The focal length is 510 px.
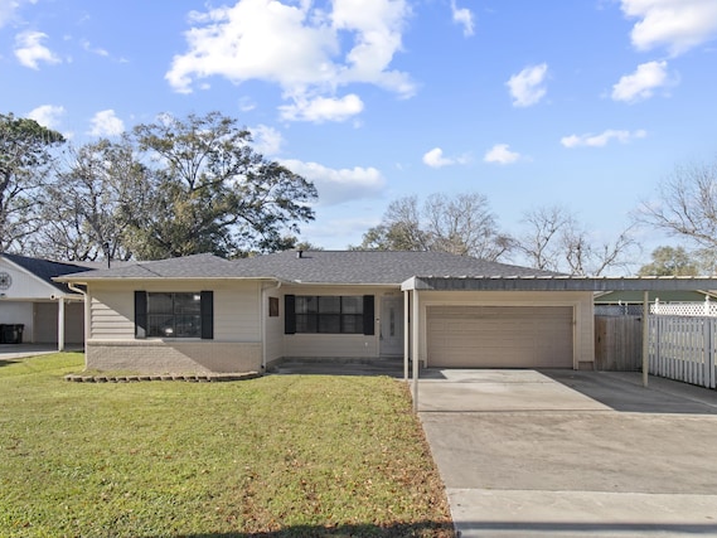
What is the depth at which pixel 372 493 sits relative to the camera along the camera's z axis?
4557mm

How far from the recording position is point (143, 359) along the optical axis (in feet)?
40.6

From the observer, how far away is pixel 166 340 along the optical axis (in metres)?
12.3

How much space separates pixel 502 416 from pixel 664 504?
3.48 meters

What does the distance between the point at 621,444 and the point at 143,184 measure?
98.2 ft

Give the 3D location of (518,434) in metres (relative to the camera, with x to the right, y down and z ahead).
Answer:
(2.12, 2.19, 6.73)

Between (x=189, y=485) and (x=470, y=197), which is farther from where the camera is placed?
(x=470, y=197)

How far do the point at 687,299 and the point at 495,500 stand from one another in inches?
1264

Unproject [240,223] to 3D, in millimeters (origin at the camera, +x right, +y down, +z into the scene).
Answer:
(-7565, -2903, 32928)

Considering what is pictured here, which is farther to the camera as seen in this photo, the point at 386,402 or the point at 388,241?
the point at 388,241

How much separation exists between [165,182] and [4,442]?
89.3 ft

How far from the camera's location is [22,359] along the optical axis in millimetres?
15272

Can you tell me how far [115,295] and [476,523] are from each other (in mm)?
11109

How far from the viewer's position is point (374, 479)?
4.90 m

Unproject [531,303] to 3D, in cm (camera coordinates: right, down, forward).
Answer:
(461, 91, 1354)

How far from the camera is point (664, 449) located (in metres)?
6.01

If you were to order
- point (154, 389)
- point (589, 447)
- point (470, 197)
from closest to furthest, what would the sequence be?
point (589, 447), point (154, 389), point (470, 197)

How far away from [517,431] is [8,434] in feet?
21.7

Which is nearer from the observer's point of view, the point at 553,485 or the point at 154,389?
the point at 553,485

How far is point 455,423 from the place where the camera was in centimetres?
725

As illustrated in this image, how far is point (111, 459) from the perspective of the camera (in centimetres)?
551

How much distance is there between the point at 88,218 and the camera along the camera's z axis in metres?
29.9

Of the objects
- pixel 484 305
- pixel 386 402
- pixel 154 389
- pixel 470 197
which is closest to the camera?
pixel 386 402
